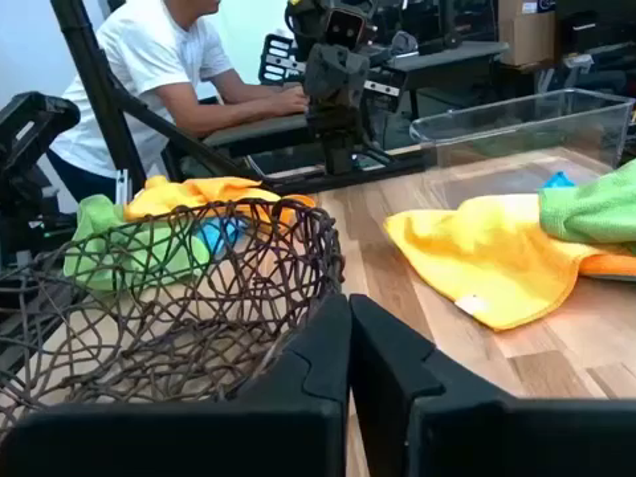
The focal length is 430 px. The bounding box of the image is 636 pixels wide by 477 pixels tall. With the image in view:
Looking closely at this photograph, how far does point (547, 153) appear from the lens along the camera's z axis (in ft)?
1.789

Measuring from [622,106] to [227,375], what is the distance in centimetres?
56.3

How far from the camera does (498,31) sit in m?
2.384

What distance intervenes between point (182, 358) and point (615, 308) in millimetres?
363

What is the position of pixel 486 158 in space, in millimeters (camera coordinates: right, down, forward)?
(212, -101, 543)

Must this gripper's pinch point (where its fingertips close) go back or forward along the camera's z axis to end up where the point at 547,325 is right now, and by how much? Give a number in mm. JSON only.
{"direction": "forward", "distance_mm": 232}

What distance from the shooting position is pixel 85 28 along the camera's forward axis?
0.646 metres

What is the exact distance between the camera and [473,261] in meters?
0.429

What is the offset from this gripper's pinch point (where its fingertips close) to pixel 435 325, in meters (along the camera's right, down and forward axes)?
(0.091, 0.055, 0.259)

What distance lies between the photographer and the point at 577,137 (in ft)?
1.781

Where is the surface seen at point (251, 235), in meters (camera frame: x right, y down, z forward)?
(-0.067, -0.003, 0.429)

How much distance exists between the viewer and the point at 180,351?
394mm

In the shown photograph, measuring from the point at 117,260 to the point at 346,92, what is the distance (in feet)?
1.060

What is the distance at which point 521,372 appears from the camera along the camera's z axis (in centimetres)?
30.2

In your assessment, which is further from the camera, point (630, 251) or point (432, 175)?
point (432, 175)

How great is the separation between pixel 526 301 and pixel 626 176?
138 millimetres

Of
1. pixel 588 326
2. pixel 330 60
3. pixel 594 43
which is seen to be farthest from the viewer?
pixel 594 43

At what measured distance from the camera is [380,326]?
0.279ft

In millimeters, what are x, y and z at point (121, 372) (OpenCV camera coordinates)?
(-173, 118, 375)

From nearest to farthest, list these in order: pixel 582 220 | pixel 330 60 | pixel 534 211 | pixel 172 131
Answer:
1. pixel 582 220
2. pixel 534 211
3. pixel 330 60
4. pixel 172 131

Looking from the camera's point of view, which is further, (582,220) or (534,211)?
(534,211)

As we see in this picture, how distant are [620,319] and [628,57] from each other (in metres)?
2.699

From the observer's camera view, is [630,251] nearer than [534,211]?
Yes

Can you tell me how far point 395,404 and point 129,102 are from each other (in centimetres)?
75.3

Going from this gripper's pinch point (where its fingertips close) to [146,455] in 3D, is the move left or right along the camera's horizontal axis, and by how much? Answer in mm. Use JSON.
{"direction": "left", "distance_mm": 23}

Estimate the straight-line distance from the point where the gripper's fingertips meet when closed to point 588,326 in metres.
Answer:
0.301

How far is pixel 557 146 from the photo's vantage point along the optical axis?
54.4 centimetres
